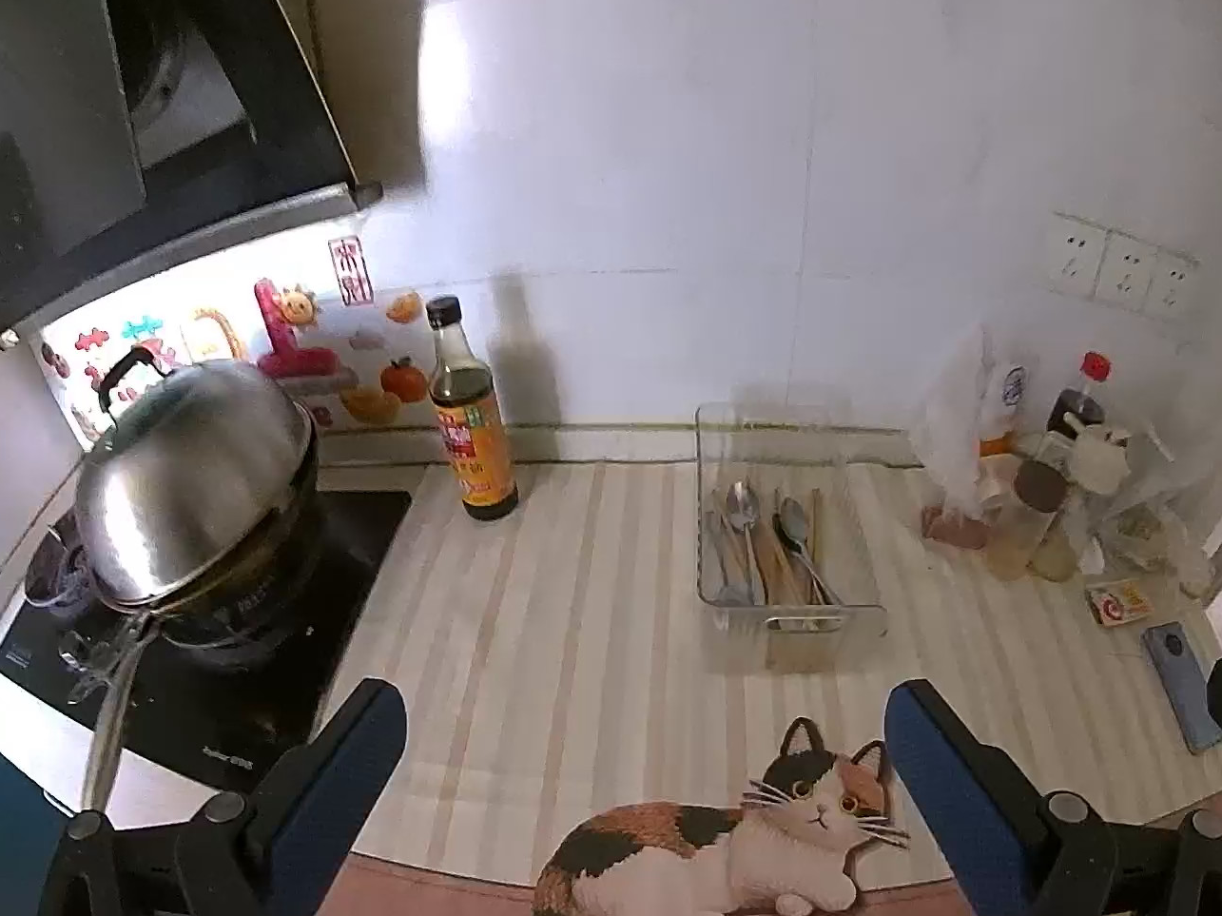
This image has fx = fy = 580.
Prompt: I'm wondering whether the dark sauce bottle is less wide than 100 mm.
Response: Yes

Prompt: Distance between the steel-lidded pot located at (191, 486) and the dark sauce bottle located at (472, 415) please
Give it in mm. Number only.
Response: 265

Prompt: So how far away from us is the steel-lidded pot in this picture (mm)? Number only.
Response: 373

